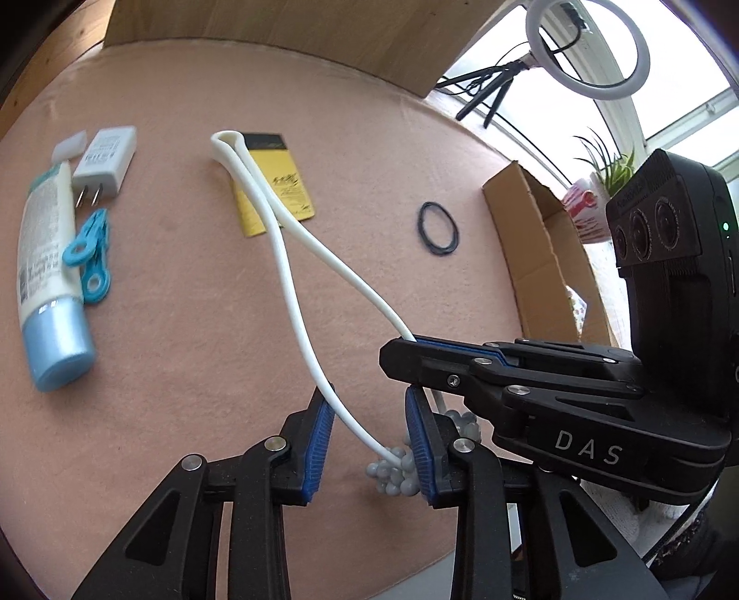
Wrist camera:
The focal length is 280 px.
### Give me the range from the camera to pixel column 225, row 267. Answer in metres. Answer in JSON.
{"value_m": 0.145}

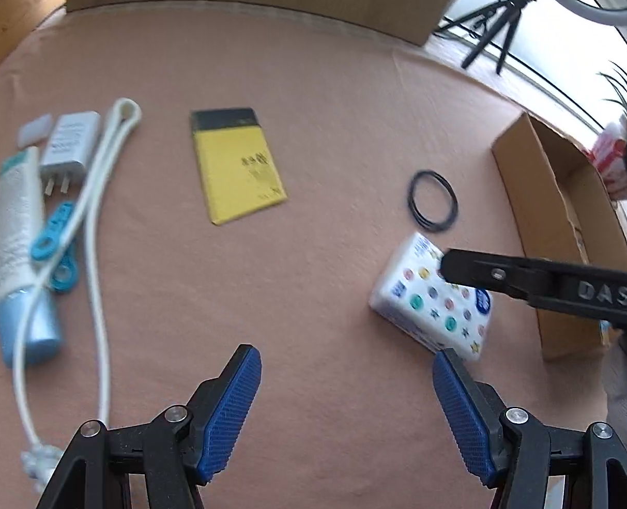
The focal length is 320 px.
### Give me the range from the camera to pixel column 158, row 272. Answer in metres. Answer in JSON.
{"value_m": 0.175}

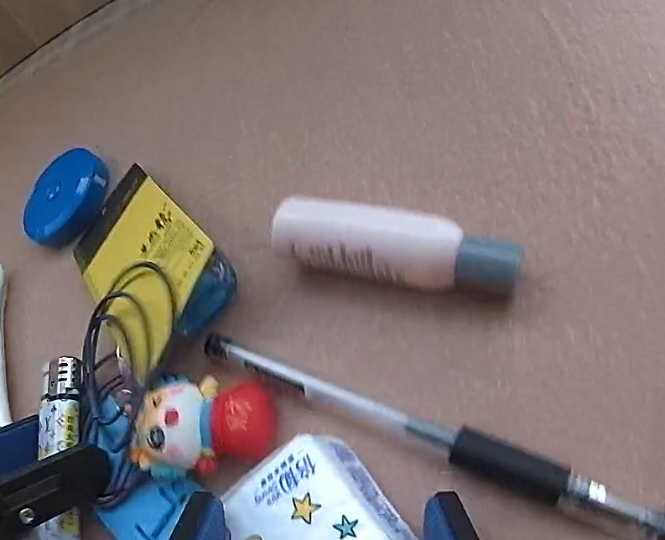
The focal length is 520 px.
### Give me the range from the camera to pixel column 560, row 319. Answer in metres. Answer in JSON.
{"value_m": 0.130}

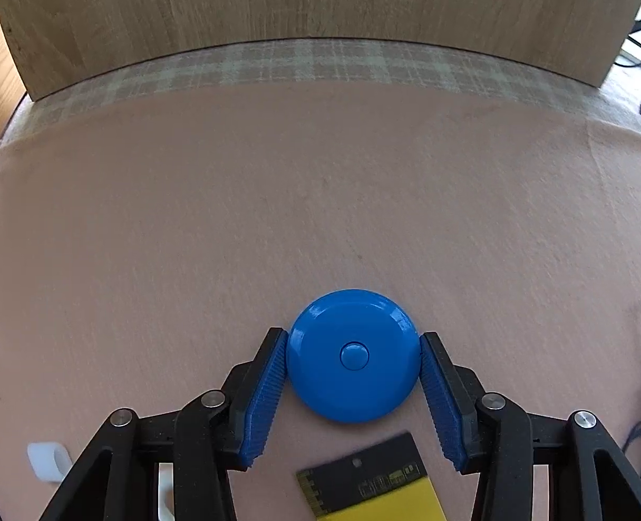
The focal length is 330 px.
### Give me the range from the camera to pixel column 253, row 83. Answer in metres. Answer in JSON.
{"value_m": 0.166}

